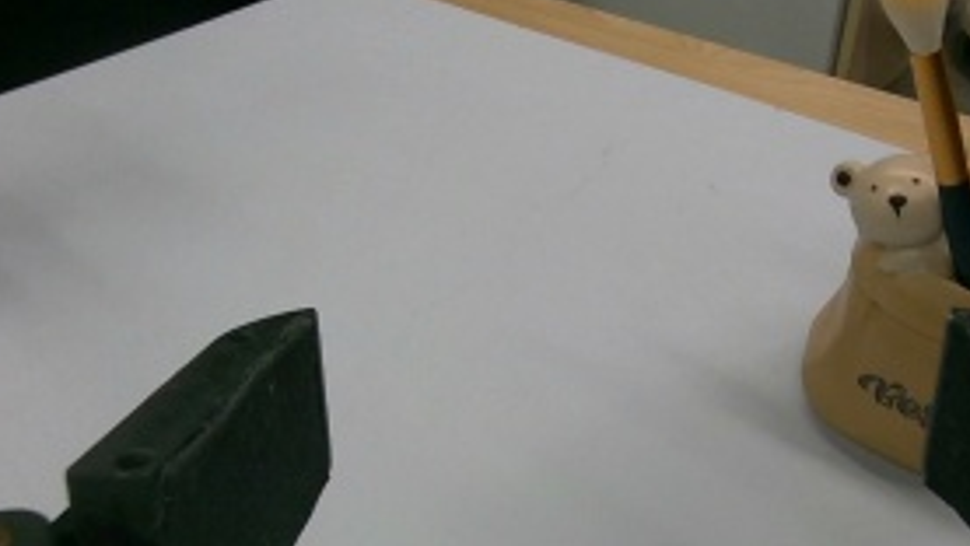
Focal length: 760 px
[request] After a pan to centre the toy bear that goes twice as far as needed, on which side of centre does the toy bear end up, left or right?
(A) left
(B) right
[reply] A
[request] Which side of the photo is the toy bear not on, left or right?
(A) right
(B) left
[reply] B
